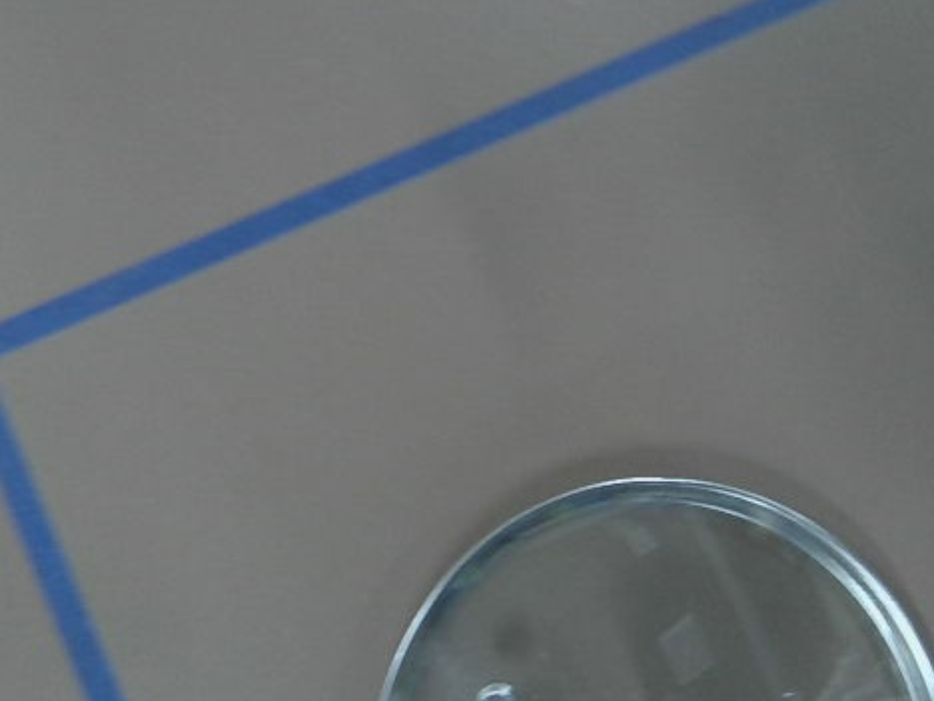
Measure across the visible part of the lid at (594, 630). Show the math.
Physical span ≈ 15.2 cm
Opposite edges: (410, 630), (913, 630)
Span in pixels = 913 - 410 = 503 px
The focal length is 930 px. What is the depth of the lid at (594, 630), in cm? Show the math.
Depth = focal length · physical span / span in pixels = 930 · 15.2 / 503 = 28.1 cm
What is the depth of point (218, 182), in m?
0.30
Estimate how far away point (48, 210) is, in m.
0.29
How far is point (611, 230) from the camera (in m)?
0.30
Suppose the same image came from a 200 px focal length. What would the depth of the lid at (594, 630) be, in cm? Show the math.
Depth = focal length · physical span / span in pixels = 200 · 15.2 / 503 = 6.0 cm
